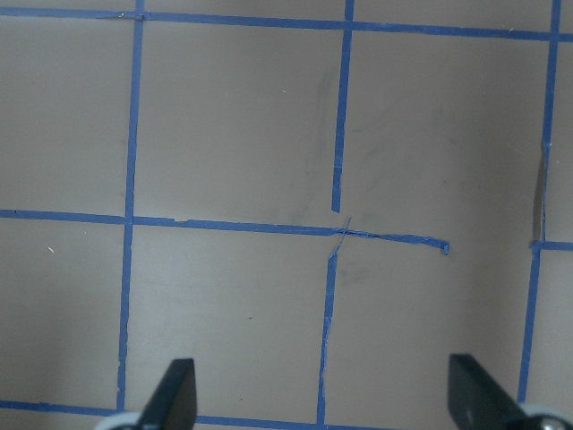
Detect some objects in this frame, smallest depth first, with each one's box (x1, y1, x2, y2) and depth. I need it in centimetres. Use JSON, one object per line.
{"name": "blue tape", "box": [0, 7, 136, 19], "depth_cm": 48.0}
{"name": "blue tape", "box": [517, 243, 541, 402], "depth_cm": 48.8}
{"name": "blue tape", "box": [0, 210, 124, 225], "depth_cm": 49.4}
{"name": "blue tape", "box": [0, 400, 115, 417], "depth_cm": 50.7}

